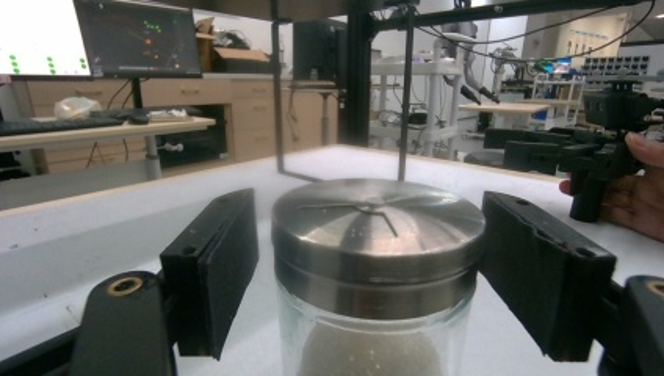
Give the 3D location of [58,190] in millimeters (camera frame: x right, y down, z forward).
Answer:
(-1119, 4, 1378)

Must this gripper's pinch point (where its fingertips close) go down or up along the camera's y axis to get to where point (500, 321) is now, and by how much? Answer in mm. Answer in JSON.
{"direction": "down", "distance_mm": 70}

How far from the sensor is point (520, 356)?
0.170 m

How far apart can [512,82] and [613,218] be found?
21.296 ft

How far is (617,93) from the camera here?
0.983 feet

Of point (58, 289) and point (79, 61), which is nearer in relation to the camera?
point (58, 289)

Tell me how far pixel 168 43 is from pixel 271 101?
1.566 m

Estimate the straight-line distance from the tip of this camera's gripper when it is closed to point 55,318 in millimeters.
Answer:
195

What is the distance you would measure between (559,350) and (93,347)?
85mm

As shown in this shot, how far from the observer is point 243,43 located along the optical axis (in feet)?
10.090

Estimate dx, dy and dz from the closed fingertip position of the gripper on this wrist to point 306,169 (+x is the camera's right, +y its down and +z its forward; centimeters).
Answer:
(-5.0, -3.7, 40.2)

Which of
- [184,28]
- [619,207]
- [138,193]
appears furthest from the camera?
[184,28]

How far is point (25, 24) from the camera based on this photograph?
1.133 metres

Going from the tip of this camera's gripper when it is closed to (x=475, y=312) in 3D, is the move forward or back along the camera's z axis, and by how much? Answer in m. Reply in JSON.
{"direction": "forward", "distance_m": 0.091}

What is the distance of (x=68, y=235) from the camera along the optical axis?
0.952 feet

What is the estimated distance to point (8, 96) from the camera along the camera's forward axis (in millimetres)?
2053

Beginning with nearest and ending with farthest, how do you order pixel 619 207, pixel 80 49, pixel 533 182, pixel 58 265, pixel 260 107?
pixel 58 265, pixel 619 207, pixel 533 182, pixel 80 49, pixel 260 107

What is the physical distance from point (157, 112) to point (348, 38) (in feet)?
2.880

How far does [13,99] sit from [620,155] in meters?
2.792

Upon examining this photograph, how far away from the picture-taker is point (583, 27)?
6.272 metres

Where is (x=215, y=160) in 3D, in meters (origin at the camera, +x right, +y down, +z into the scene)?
(-0.958, -0.234, 2.774)

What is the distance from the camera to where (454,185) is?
44.9cm

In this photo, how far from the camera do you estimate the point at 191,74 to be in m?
1.623

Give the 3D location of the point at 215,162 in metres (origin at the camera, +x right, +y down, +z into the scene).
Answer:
(-0.958, -0.221, 2.774)

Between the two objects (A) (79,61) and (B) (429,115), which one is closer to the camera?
(A) (79,61)

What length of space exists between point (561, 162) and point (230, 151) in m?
2.824

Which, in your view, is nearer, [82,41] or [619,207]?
[619,207]
